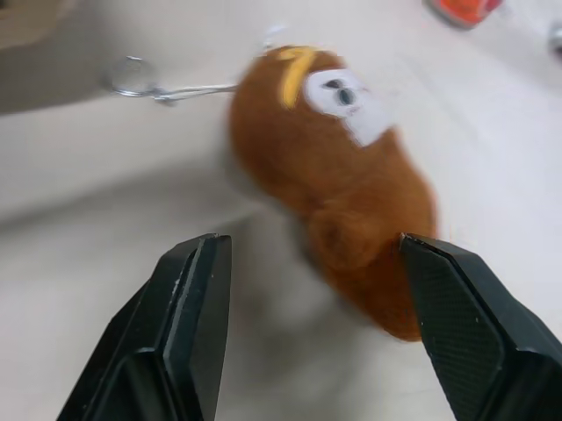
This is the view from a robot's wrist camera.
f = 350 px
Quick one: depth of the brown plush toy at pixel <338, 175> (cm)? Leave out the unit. 11.4
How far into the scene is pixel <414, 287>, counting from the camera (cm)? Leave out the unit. 9.5
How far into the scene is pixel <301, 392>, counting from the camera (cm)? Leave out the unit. 10.1
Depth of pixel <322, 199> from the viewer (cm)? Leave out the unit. 11.3
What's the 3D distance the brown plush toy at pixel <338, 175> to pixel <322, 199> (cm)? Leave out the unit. 0.9
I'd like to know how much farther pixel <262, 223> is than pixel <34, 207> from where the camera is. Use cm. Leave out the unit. 2.5
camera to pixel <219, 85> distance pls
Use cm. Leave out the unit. 14.4
